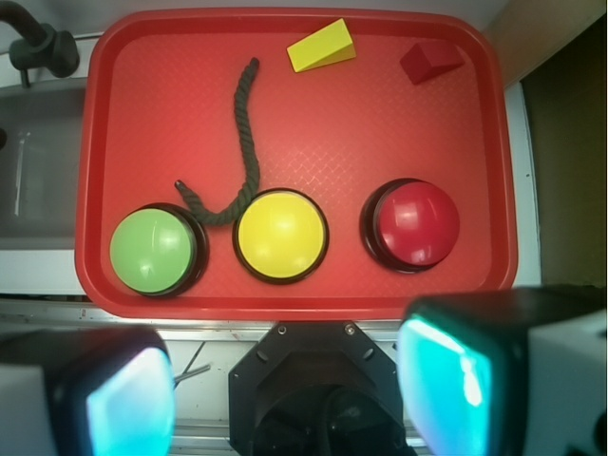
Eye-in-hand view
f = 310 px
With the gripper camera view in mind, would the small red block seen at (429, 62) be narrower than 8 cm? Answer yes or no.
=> yes
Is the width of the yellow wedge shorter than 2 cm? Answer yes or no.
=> no
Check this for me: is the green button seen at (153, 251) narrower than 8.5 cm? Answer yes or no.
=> yes
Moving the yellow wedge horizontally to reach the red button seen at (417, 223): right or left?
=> right
